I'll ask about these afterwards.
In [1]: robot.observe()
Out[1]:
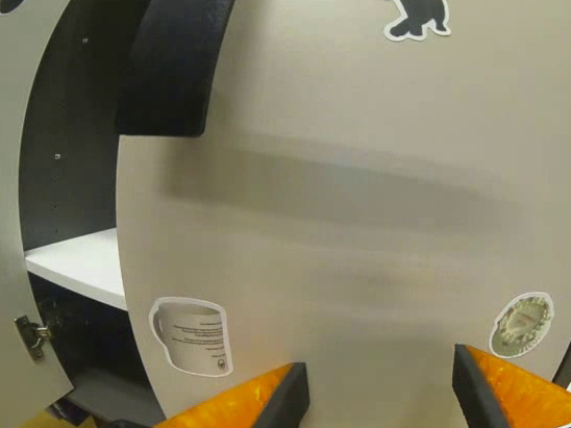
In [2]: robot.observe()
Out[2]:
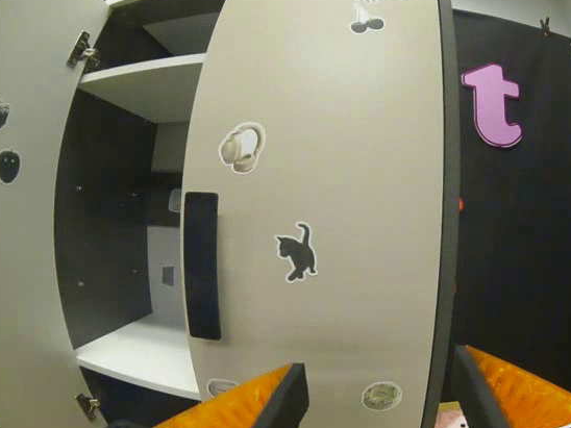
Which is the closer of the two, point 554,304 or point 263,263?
In this photo, of point 554,304 and point 263,263, the one closer to the camera is point 263,263.
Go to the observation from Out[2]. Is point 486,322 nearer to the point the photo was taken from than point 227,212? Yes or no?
No
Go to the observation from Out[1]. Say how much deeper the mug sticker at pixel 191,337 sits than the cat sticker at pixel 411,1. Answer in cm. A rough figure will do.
The difference in camera distance, the mug sticker at pixel 191,337 minus the cat sticker at pixel 411,1, is 4 centimeters.
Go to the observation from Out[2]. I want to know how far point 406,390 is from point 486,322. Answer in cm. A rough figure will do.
Taking depth into account, point 406,390 and point 486,322 are 59 centimeters apart.
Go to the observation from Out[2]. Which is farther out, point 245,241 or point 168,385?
In terms of distance to the camera, between point 245,241 and point 168,385 the larger belongs to point 168,385.
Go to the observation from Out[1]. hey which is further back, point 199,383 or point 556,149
Of point 199,383 and point 556,149, the camera is farther from point 199,383.
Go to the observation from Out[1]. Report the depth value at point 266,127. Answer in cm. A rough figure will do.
Along the camera's viewing axis, point 266,127 is 12 centimeters out.
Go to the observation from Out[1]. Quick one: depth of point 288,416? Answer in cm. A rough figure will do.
The depth at point 288,416 is 11 centimeters.
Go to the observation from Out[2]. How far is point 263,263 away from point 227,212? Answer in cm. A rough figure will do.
Taking depth into account, point 263,263 and point 227,212 are 6 centimeters apart.
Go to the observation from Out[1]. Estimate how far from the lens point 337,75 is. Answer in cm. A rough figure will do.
The distance between the lens and point 337,75 is 12 centimeters.
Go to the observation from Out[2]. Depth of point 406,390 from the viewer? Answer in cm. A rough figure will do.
Point 406,390 is at a depth of 27 centimeters.
